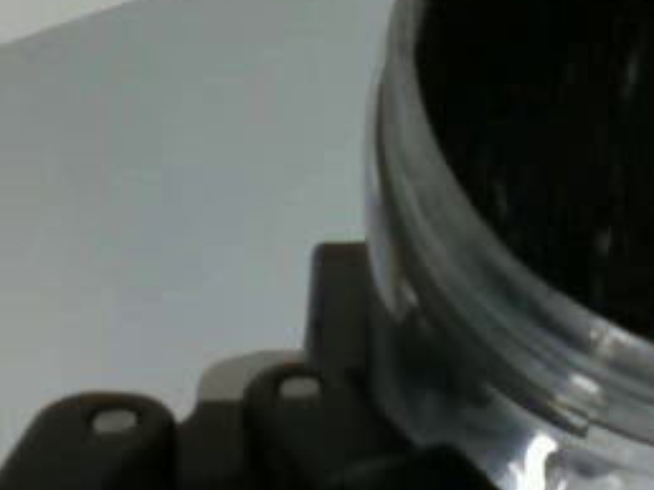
Tell me the distance from the viewpoint to pixel (6, 486). [inches] A rough figure will do.
Approximately 5 inches
What's the distance from my viewpoint to pixel (51, 305)? [inches] A rough figure will do.
Approximately 42 inches
Give me the direct distance from pixel (221, 204) to pixel (6, 486). [inches] A rough figure will do.
Approximately 35 inches
Camera distance of pixel (191, 67)? [inches] A rough figure will do.
Approximately 39 inches
